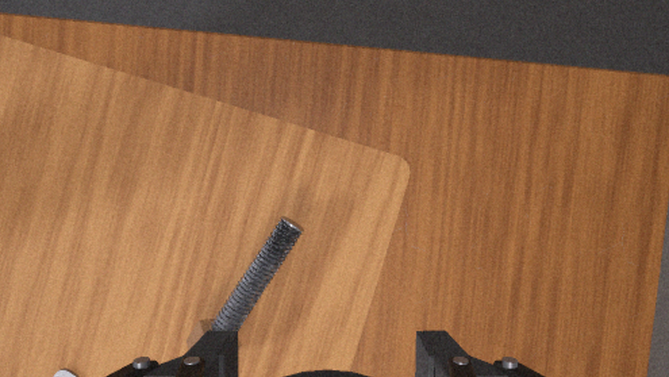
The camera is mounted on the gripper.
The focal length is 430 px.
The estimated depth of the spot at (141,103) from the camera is 31 cm.
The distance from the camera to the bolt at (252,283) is 29 cm.
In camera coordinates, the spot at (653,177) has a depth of 33 cm.
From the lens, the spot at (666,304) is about 41 cm away.
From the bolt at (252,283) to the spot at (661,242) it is 31 cm.
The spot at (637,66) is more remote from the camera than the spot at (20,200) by 95 cm.
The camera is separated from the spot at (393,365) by 33 cm.
